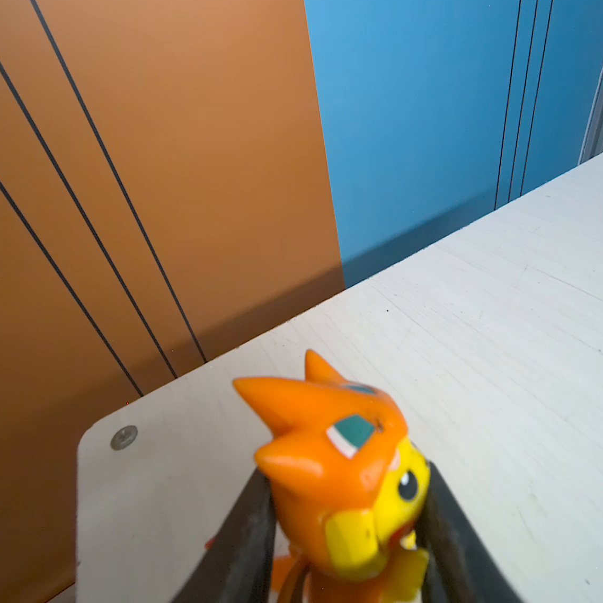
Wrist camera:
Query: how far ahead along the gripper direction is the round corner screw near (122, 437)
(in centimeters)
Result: 6.0 cm
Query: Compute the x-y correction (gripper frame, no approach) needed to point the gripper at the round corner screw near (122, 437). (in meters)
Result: left: 0.105 m, then down: 0.052 m
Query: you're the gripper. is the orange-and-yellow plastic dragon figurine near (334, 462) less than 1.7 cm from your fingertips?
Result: no
